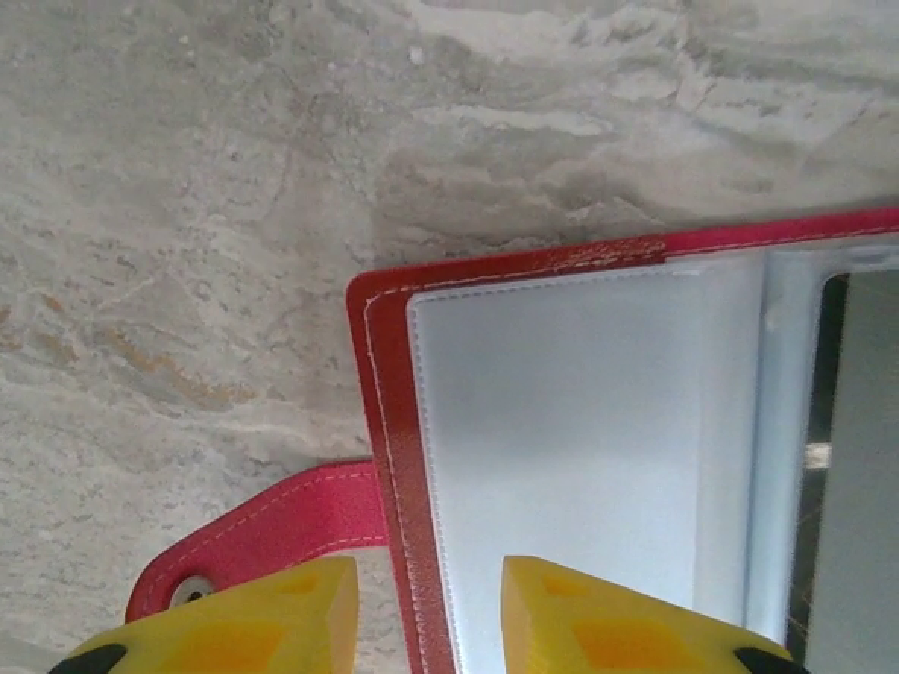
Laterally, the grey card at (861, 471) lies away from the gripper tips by eight centimetres to the right.
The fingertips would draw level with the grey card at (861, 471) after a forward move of two centimetres.
